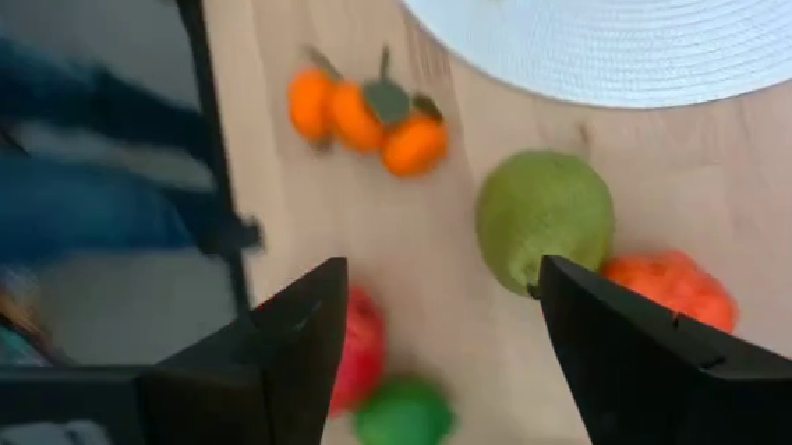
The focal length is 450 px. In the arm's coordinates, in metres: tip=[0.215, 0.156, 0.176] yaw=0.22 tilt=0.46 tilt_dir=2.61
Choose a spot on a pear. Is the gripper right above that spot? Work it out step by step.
Pear: pixel (544, 216)
Where the gripper would land: (503, 223)
Offset right in the picture ≈ 0.018 m
Offset up in the picture ≈ 0.004 m
Picture right, in the arm's axes = (cos(yaw), sin(yaw)) = (cos(0.22), sin(0.22)) = (0.976, 0.218)
Picture up, in the arm's axes = (-sin(yaw), cos(yaw)) = (-0.218, 0.976)
Move = offset right × picture right + offset up × picture up = 0.018 × (0.976, 0.218) + 0.004 × (-0.218, 0.976) = (0.017, 0.008) m
Target = tip + move = (0.215, 0.156) + (0.017, 0.008) = (0.232, 0.164) m
Length of the move = √(0.017² + 0.008²) = 0.019 m
Lined up (within 0.02 m)? 0.019 < 0.02, so yes
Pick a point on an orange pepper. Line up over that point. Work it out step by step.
Orange pepper: pixel (669, 289)
Where the gripper would land: (503, 223)
Offset right in the picture ≈ 0.076 m
Offset up in the picture ≈ -0.031 m
Picture right, in the arm's axes = (cos(yaw), sin(yaw)) = (cos(0.22), sin(0.22)) = (0.976, 0.218)
Picture up, in the arm's axes = (-sin(yaw), cos(yaw)) = (-0.218, 0.976)
Move = offset right × picture right + offset up × picture up = 0.076 × (0.976, 0.218) + (-0.031) × (-0.218, 0.976) = (0.081, -0.014) m
Target = tip + move = (0.215, 0.156) + (0.081, -0.014) = (0.296, 0.142) m
Length of the move = √(0.081² + (-0.014)²) = 0.082 m
Lined up already (within 0.02 m)? 0.082 ≥ 0.02, so no
